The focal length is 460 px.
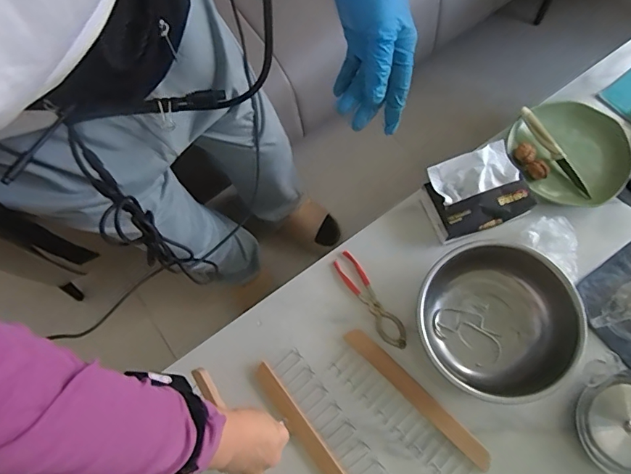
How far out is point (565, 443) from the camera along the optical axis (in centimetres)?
64.6

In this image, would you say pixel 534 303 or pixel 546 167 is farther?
pixel 546 167

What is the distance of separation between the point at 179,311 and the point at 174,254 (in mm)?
618

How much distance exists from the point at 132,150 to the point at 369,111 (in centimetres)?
30.2

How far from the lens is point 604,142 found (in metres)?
0.778

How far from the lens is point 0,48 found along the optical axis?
251 mm

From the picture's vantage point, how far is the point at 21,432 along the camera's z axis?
250 mm

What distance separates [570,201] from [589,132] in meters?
0.142

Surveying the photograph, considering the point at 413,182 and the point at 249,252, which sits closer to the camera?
the point at 249,252

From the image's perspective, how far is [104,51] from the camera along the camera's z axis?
1.212ft

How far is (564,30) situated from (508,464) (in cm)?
150.2

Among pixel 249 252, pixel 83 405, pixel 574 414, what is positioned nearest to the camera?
pixel 83 405

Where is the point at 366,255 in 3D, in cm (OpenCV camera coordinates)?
(8.5, 3.0, 75.2)

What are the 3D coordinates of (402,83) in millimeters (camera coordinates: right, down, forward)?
(81, -143, 422)

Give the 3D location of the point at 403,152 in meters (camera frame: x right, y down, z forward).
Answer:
(0.245, -0.236, 1.263)

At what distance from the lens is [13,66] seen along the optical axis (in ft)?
0.872

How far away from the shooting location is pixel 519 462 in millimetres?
648

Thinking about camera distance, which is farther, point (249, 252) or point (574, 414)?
point (249, 252)

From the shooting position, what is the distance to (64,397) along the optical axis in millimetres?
280

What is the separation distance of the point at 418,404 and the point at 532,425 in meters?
0.169

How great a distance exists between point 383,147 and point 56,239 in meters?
0.893

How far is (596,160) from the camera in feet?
2.513

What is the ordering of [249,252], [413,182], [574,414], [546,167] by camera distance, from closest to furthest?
[574,414] < [546,167] < [249,252] < [413,182]
